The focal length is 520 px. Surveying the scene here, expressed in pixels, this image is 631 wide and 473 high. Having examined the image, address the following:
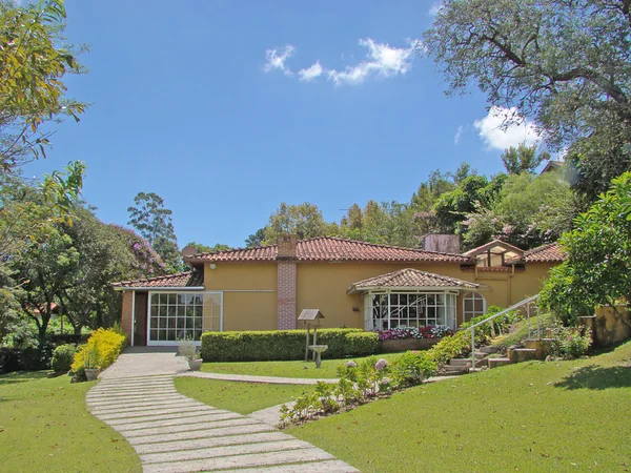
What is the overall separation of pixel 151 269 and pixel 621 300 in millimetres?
27206

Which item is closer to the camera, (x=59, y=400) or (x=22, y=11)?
(x=22, y=11)

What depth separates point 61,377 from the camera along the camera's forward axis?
17.1 meters

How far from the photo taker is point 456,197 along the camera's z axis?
37094 millimetres

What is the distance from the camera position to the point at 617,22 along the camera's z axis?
12531mm

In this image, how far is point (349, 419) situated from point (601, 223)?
17.4 ft

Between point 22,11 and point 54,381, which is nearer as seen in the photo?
point 22,11

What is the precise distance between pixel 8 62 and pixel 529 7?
12936 mm

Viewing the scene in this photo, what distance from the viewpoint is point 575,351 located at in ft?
36.2

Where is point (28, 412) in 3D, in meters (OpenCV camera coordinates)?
(-5.92, 3.64, 10.84)

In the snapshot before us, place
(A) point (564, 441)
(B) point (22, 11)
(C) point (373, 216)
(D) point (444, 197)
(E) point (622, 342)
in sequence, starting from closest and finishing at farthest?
(B) point (22, 11)
(A) point (564, 441)
(E) point (622, 342)
(D) point (444, 197)
(C) point (373, 216)

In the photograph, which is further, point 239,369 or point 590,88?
point 239,369

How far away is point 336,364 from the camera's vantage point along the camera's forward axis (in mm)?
15820

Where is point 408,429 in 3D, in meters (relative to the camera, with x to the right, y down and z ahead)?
(1.33, 2.75, 7.47)

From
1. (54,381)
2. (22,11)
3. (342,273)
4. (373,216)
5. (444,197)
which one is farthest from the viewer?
(373,216)

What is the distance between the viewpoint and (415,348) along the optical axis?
60.5 feet

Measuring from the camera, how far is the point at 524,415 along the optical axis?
7.50 metres

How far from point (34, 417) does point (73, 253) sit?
16.5m

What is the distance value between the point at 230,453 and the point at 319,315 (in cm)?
967

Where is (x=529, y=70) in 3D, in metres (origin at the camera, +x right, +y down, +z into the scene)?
(5.53, -4.28, 13.53)

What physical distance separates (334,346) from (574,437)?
38.8ft

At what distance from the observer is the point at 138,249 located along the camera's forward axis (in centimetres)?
3198

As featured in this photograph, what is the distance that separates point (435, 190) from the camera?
50375 millimetres
